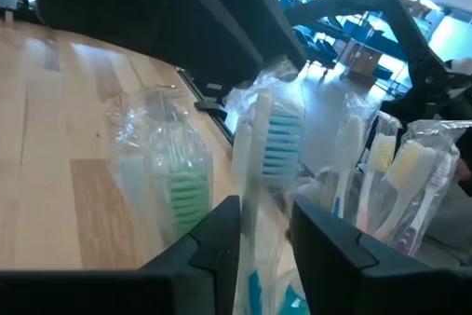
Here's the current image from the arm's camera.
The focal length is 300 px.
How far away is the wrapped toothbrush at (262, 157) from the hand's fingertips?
My estimate: 0.019 m.
